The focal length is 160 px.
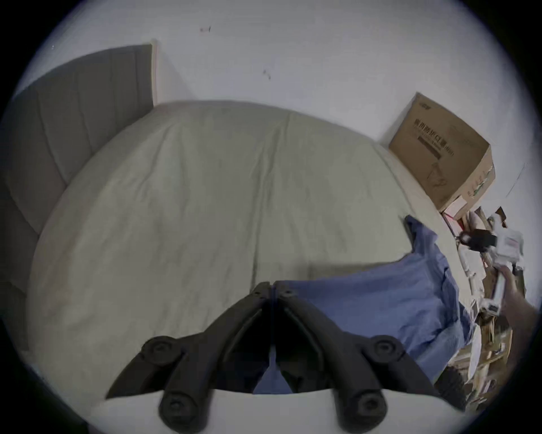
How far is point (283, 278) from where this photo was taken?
0.205 meters

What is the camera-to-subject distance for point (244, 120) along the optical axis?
0.500m

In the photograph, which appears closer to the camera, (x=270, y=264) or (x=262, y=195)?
(x=270, y=264)

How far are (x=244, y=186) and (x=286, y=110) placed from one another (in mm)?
651

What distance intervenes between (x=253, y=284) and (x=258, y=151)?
31.2 centimetres

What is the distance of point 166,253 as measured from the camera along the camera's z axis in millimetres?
186

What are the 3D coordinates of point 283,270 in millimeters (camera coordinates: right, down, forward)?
(17, 72, 212)

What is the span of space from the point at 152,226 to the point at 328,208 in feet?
1.032

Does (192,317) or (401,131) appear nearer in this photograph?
(192,317)

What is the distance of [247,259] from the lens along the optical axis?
21.1 centimetres

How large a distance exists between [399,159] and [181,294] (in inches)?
48.67

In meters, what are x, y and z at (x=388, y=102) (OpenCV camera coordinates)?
(0.716, -0.705, 0.641)

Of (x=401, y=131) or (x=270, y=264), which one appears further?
(x=401, y=131)

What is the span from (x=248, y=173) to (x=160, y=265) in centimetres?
23.1

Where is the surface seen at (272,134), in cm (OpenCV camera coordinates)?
(0.3, -26.3, 46.3)

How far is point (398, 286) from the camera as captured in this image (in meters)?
0.221

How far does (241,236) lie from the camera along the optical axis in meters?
0.229

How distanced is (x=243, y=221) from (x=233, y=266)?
0.244 ft

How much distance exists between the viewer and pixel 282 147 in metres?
0.419

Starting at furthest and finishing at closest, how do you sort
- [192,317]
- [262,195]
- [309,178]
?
[309,178] → [262,195] → [192,317]

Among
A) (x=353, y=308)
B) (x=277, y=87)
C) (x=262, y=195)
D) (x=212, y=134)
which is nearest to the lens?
(x=353, y=308)

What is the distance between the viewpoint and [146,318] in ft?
0.426

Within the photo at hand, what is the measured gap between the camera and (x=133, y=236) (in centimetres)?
18.5
